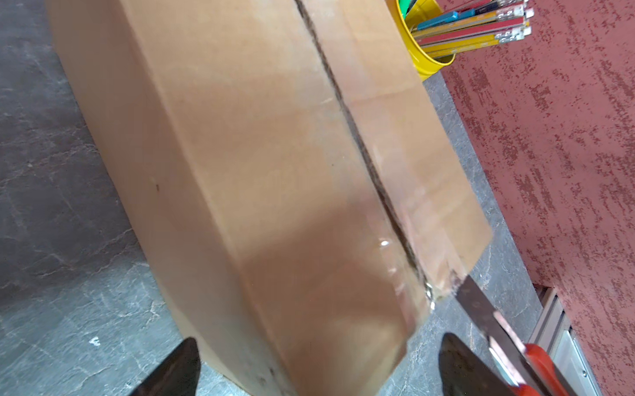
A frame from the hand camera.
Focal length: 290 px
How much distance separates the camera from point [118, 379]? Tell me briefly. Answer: Approximately 0.186 m.
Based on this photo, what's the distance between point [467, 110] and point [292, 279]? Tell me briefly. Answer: approx 0.605 m
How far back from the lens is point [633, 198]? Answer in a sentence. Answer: The camera is 0.436 m from point [633, 198].
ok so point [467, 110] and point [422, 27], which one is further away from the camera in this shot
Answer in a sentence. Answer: My answer is point [467, 110].
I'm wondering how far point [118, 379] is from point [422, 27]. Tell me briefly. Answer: Around 0.373 m.
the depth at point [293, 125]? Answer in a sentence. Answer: The depth is 0.097 m.
